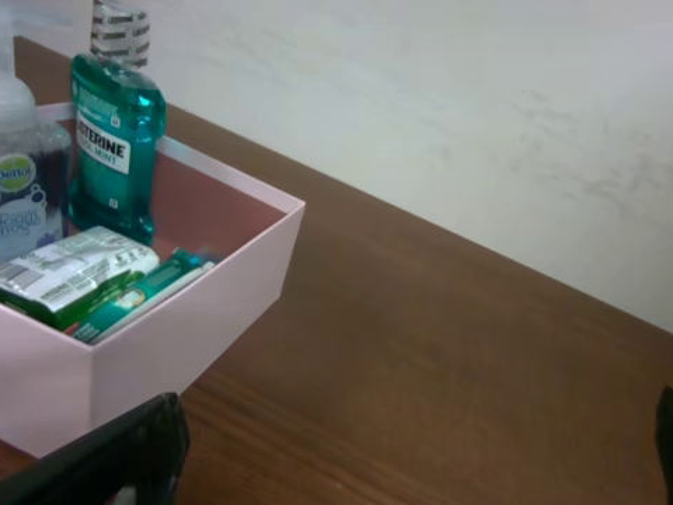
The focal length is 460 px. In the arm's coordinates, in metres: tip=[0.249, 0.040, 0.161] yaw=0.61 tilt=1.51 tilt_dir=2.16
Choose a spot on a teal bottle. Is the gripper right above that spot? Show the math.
Teal bottle: pixel (118, 97)
Where the gripper would land: below the picture
Offset right in the picture ≈ -0.185 m
Offset up in the picture ≈ 0.238 m
Picture right, in the arm's axes = (cos(yaw), sin(yaw)) = (cos(0.61), sin(0.61)) = (0.820, 0.573)
Picture up, in the arm's axes = (-sin(yaw), cos(yaw)) = (-0.573, 0.820)
Move = offset right * picture right + offset up * picture up = -0.185 * (0.820, 0.573) + 0.238 * (-0.573, 0.820) = (-0.288, 0.089) m
New position = tip + move = (0.249, 0.040) + (-0.288, 0.089) = (-0.039, 0.129) m
Distance to move = sqrt((-0.288)^2 + 0.089^2) = 0.301 m
Lined up (within 0.02 m)? 0.301 >= 0.02, so no
